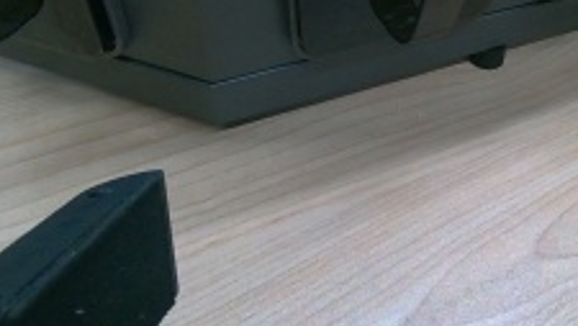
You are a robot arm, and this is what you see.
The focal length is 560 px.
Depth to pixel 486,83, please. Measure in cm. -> Around 22.6cm.
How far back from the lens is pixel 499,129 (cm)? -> About 20.8cm from the camera.
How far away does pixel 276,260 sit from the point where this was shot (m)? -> Around 0.178m.
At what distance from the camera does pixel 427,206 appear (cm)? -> Pixel 427,206 sits about 18.7cm away.
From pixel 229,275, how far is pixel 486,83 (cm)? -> About 13.2cm.
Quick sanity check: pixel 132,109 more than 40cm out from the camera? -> nope
